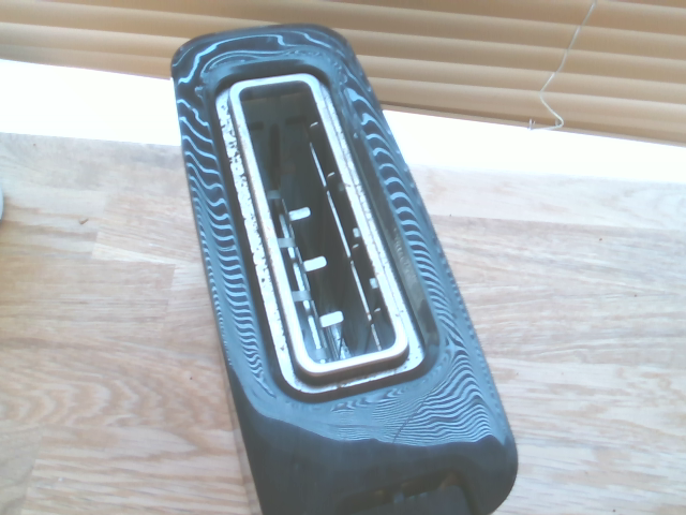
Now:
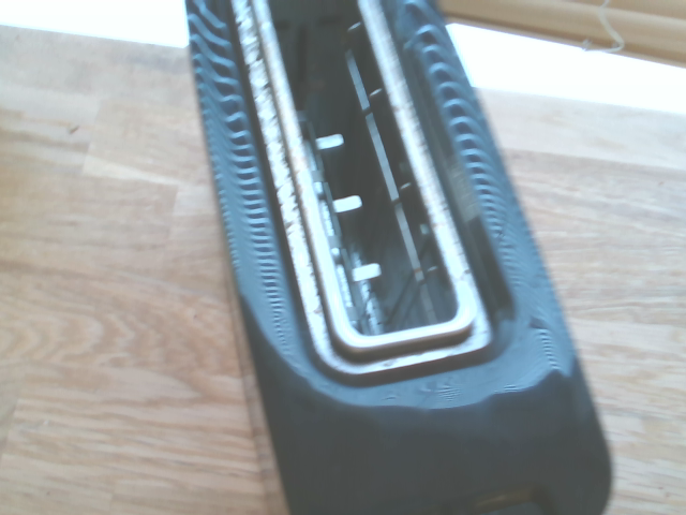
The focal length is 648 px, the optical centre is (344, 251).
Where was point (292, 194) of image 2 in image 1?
[264, 257]
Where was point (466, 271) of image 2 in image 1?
[403, 310]
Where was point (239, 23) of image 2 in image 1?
[223, 126]
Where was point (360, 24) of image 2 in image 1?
[319, 121]
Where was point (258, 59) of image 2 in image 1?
[237, 154]
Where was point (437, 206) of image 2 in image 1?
[379, 259]
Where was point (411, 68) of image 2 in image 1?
[358, 153]
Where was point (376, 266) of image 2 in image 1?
[340, 313]
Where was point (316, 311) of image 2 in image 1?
[283, 348]
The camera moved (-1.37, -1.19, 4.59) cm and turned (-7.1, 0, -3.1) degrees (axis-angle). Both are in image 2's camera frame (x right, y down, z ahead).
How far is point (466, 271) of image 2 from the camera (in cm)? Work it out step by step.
Match in image 1: (403, 310)
Lens distortion: small
Without the rotation = (403, 310) rotated by (7.1, 0, 3.1) degrees = (402, 233)
Disparity in x = 402 − 466 = -64 px
Pixels from centre = 402 − 344 = 58 px
Depth = (focal length × move right − pixels from centre × move ahead) ÷ disparity = (648 × (-1.37) − 58 × 4.59) ÷ (-64) = (-887.76 − 266.22) ÷ (-64) = -1153.98 ÷ (-64) = 18.0 cm
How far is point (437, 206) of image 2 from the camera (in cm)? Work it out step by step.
Match in image 1: (379, 259)
Lens distortion: small
Without the rotation = (379, 259) rotated by (7.1, 0, 3.1) degrees = (381, 180)
Disparity in x = 381 − 437 = -56 px
Pixels from centre = 381 − 344 = 37 px
Depth = (focal length × move right − pixels from centre × move ahead) ÷ disparity = (648 × (-1.37) − 37 × 4.59) ÷ (-56) = (-887.76 − 169.83) ÷ (-56) = -1057.59 ÷ (-56) = 18.9 cm
